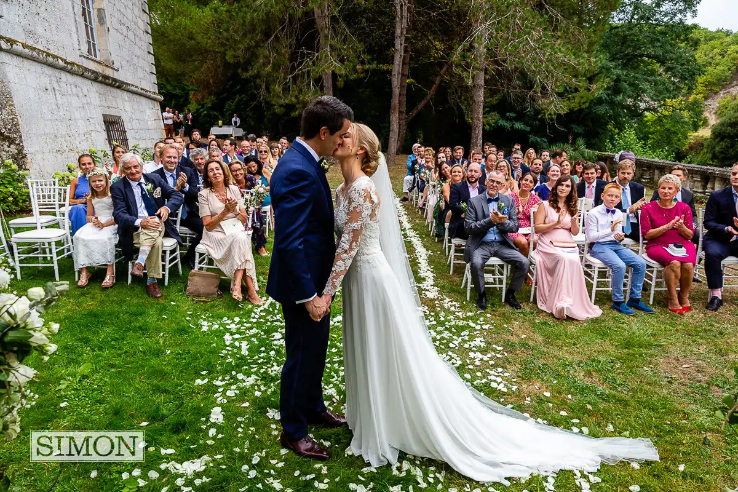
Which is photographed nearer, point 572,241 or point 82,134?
point 572,241

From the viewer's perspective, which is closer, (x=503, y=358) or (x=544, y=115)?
(x=503, y=358)

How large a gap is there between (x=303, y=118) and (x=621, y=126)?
24.7m

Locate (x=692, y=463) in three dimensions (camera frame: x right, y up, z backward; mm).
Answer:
(2263, -1523, -3154)

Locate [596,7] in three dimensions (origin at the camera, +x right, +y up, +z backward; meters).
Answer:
(7.95, 8.33, -15.71)

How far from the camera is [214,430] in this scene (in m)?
3.37

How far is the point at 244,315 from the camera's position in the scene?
5.48 meters

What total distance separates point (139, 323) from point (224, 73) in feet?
80.8

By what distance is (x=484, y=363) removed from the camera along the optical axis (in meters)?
4.54

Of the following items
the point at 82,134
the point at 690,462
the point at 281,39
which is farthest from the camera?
the point at 281,39

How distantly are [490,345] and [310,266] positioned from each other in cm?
286

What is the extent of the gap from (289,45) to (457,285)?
1559 cm

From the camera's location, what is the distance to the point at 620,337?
16.9 feet

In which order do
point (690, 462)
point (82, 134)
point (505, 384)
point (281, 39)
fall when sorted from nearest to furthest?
point (690, 462)
point (505, 384)
point (82, 134)
point (281, 39)

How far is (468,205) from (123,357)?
177 inches

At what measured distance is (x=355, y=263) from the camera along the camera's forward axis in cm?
296

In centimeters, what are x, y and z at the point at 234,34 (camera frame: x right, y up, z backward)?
(-533, 838, -1786)

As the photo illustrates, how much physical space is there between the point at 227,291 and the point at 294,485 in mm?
3746

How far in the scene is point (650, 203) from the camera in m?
6.24

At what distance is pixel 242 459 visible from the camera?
3.12 m

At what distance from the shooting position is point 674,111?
25.0 metres

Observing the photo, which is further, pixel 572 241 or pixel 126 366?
pixel 572 241

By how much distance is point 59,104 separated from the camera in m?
10.4
